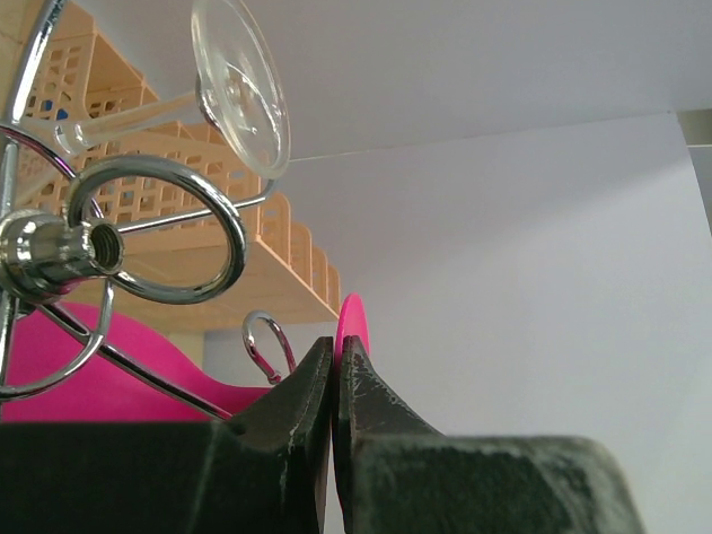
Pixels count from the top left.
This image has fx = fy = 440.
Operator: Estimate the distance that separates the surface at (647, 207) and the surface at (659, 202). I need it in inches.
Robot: Somewhere around 0.9 inches.
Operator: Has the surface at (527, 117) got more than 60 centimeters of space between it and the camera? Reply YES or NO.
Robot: YES
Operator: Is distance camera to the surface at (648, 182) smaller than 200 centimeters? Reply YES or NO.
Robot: YES
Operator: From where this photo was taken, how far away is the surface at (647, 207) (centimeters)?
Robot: I'd estimate 78.6 centimeters.
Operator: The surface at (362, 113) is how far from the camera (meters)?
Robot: That's 0.808 meters.
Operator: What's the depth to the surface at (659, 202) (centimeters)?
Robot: About 78.4 centimeters from the camera.
